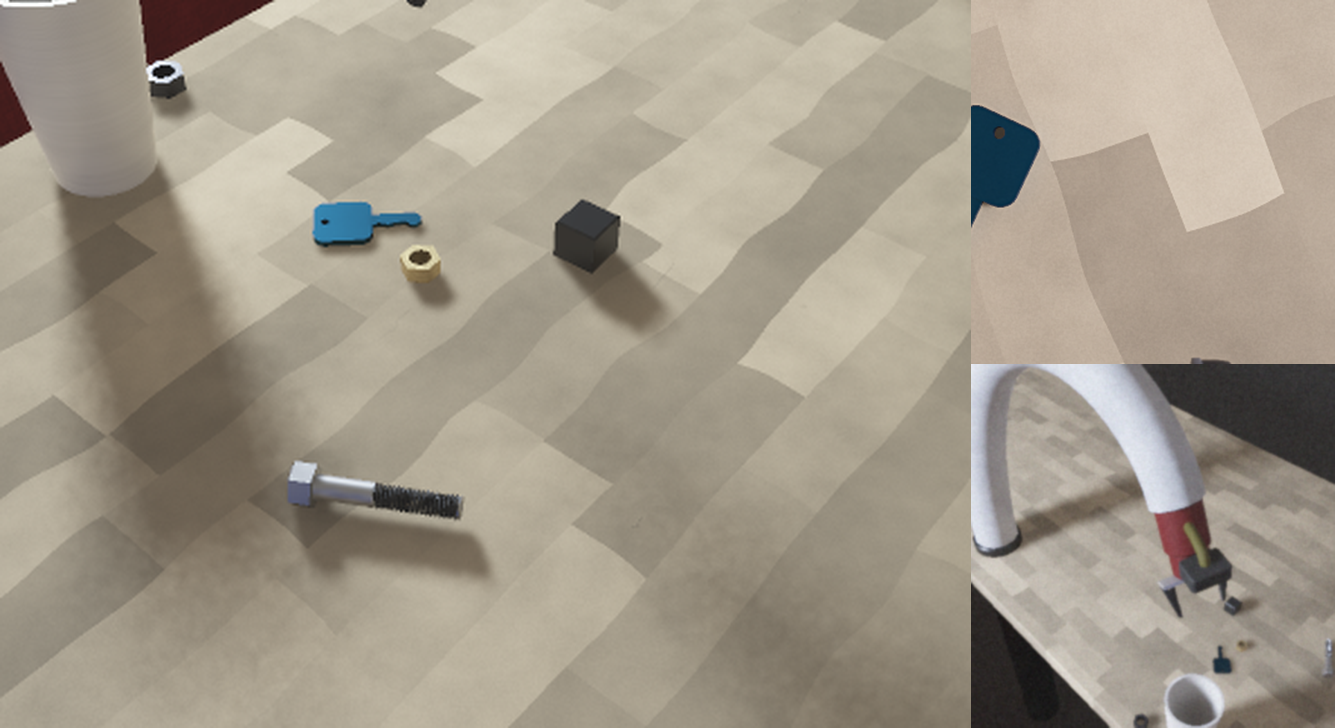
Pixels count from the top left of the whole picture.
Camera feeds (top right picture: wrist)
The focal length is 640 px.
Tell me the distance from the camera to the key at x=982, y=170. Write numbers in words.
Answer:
Twenty centimetres.
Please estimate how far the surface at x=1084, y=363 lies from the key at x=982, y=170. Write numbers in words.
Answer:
Seven centimetres.
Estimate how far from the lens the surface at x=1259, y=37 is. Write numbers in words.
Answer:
Twenty-one centimetres.
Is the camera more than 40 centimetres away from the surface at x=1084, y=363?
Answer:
No.
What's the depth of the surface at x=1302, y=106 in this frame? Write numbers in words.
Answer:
Twenty-one centimetres.
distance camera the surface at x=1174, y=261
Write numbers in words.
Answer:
Twenty-one centimetres.
